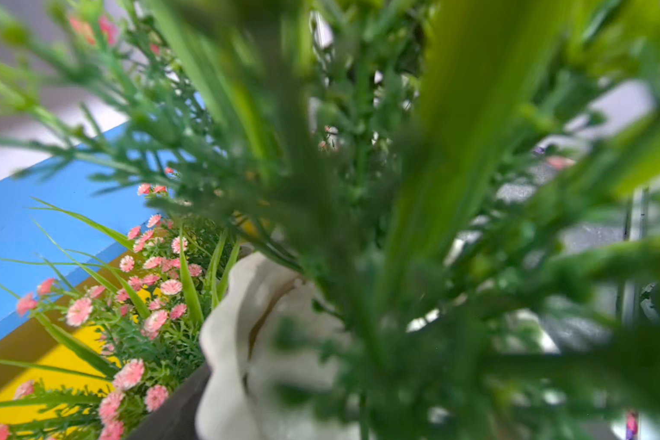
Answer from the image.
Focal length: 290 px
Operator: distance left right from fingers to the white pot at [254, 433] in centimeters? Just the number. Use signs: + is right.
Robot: -2.5
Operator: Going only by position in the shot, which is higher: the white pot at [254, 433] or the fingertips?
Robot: the fingertips
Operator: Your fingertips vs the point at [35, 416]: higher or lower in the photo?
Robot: higher
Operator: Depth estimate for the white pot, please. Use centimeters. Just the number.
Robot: 6.6
